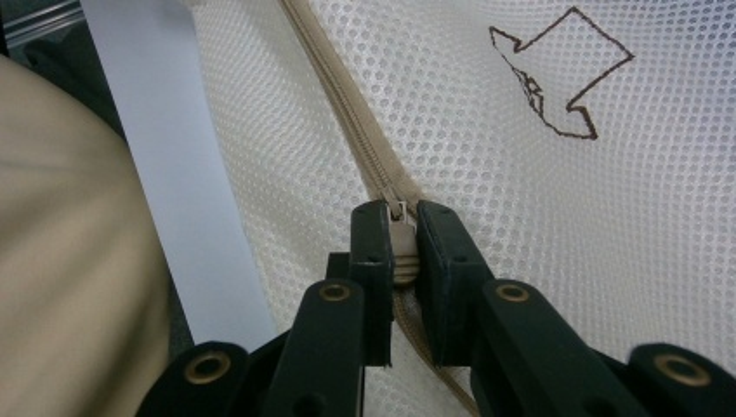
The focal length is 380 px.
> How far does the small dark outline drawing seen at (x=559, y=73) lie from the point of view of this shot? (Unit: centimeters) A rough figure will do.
16
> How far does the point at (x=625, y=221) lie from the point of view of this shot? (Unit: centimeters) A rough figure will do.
14
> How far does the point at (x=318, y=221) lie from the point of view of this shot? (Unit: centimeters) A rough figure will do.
11
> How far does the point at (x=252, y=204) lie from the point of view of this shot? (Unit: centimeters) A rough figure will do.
14
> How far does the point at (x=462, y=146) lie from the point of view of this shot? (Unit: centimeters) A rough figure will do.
11
